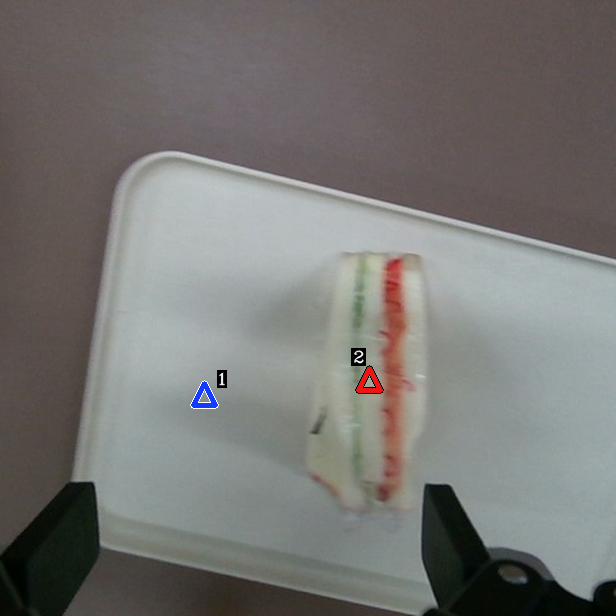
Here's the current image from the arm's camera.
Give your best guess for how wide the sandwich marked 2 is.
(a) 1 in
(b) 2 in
b
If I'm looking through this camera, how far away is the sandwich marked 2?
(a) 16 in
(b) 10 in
b
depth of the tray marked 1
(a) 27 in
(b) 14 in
b
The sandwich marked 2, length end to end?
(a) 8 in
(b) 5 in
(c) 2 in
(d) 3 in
b
